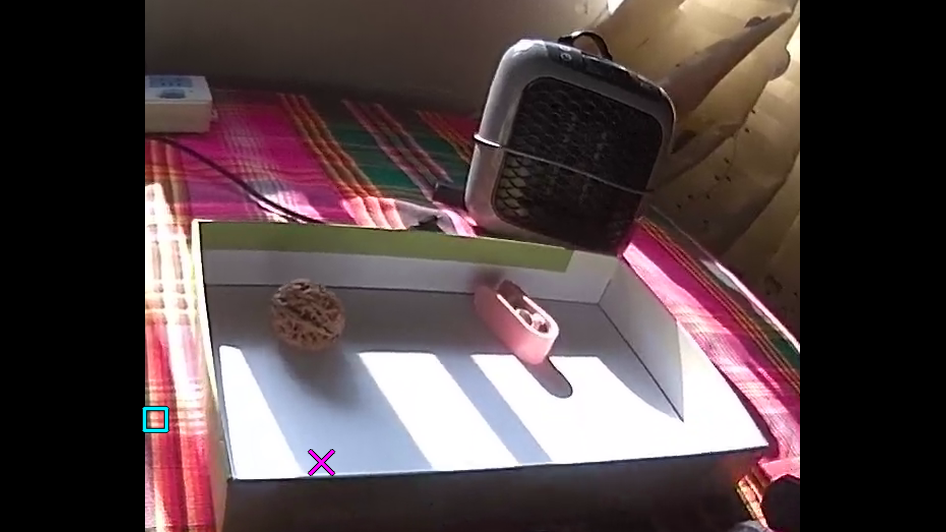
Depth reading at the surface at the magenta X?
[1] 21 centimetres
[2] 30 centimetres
[1] 21 centimetres

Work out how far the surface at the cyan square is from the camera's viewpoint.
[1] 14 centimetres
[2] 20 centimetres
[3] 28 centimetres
[2] 20 centimetres

